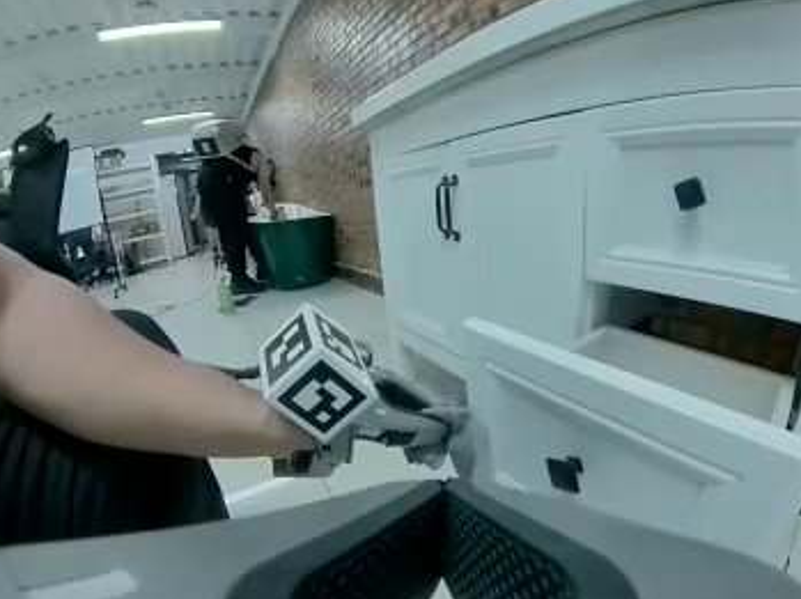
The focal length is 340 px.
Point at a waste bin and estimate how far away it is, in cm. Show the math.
Position in the image: (294, 242)
Opposite edges: (260, 247), (333, 247)
Apparent size = 333 - 260 = 73 px
Real size ≈ 56.6 cm
Distance from the camera = focal length × real size / apparent size = 340 × 56.6 / 73 = 263.6 cm
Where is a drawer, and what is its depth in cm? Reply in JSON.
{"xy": [712, 191], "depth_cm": 30.1}
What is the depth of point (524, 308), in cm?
57.4
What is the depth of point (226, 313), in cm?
223.1
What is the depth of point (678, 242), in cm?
34.8
